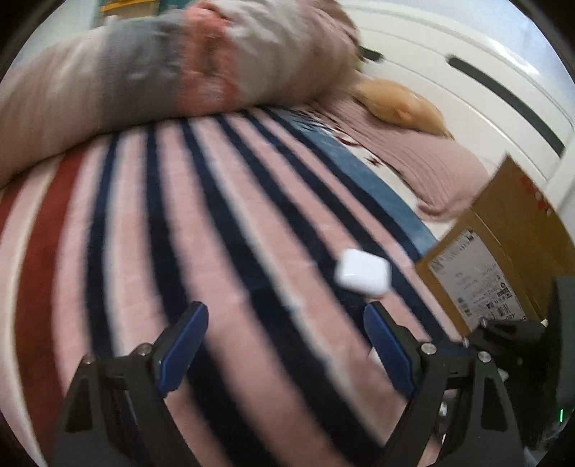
[request] Is the camera closer to the point at [290, 220] than to the point at [137, 143]? True or false?
[reply] true
[request] Is the camera closer to the point at [148, 94] than to the point at [203, 324]? True or false?
[reply] false
[request] Is the camera closer to the point at [124, 336] than to the point at [381, 277]? True or false?
[reply] true
